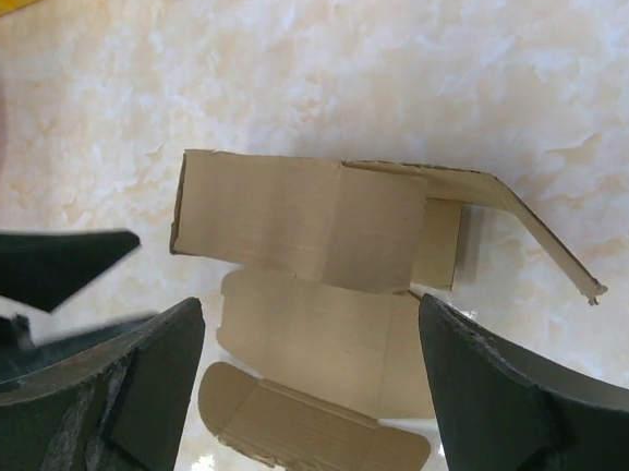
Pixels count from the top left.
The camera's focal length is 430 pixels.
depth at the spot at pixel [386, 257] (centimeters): 19
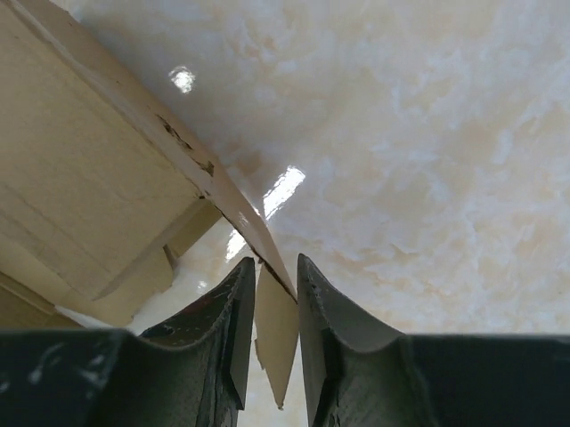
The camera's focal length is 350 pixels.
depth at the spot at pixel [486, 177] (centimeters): 26
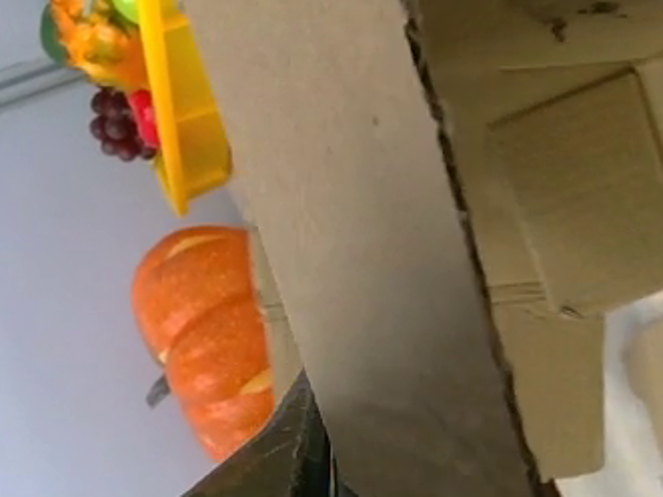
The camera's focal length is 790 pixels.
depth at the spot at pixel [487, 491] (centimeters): 8
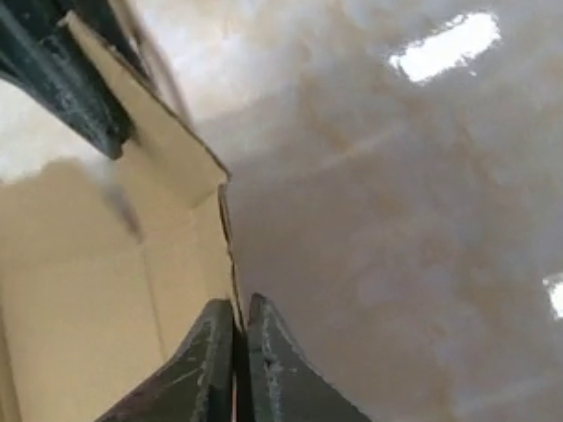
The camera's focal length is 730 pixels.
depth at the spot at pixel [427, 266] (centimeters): 28
